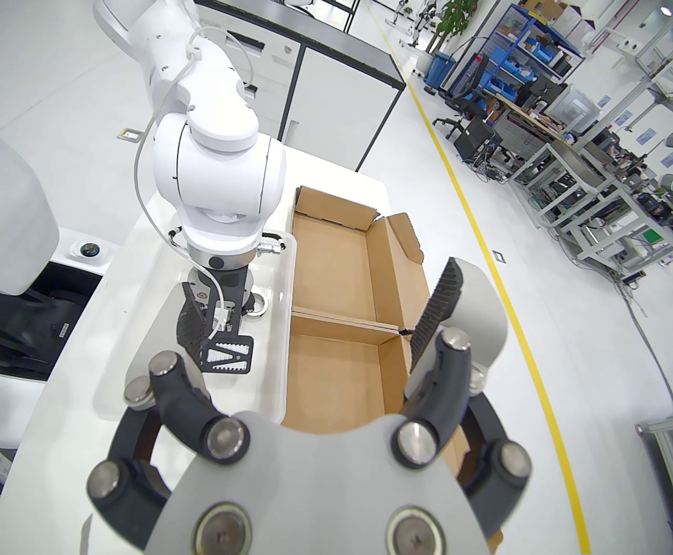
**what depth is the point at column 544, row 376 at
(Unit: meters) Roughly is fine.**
About 1.61 meters.

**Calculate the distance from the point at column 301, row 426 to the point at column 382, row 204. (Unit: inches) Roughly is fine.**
Roughly 25 inches.

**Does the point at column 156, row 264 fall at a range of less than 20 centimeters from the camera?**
no

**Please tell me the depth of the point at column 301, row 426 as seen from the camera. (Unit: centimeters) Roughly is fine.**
It's roughly 38 centimeters from the lens.

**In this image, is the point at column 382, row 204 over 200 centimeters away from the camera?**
no

